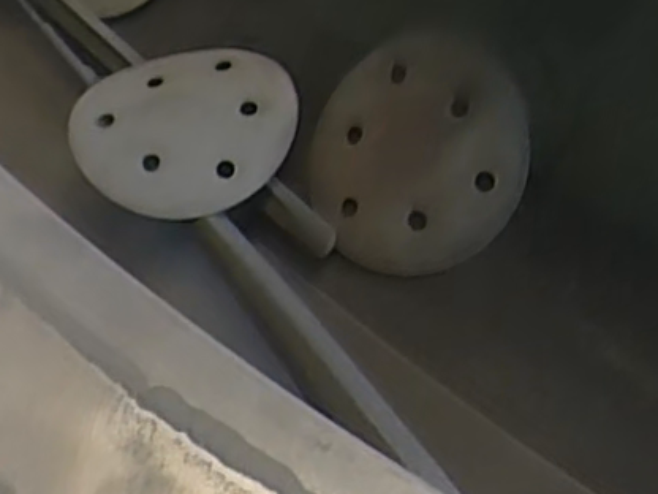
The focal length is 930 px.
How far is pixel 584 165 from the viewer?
46.0 centimetres

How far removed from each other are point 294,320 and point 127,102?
159 mm

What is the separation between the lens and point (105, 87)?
1.735ft

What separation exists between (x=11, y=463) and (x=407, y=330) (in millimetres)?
205

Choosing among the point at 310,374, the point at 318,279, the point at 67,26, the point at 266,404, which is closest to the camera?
the point at 266,404

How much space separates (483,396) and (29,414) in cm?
21.6

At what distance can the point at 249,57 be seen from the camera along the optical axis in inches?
20.85

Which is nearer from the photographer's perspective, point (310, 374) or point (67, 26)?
point (310, 374)

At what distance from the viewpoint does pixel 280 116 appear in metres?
0.50

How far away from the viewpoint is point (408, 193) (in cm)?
48.3

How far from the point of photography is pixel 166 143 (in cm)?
50.1

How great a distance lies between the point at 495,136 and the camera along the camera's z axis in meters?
0.47

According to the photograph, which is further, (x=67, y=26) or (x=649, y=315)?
(x=67, y=26)

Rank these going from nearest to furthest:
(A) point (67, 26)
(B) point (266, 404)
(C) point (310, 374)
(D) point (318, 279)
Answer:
(B) point (266, 404) → (C) point (310, 374) → (D) point (318, 279) → (A) point (67, 26)

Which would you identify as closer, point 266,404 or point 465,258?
point 266,404

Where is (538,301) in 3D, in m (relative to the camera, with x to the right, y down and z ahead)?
(0.103, 0.027, 0.460)

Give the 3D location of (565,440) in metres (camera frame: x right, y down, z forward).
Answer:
(0.116, 0.095, 0.456)

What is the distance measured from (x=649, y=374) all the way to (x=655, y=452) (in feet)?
0.12

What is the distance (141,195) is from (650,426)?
27.8cm

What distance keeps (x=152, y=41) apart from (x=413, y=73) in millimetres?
172

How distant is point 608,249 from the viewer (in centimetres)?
45.6

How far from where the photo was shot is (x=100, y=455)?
393 mm

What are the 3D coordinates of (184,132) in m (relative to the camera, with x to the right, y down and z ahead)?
(-0.079, -0.062, 0.505)
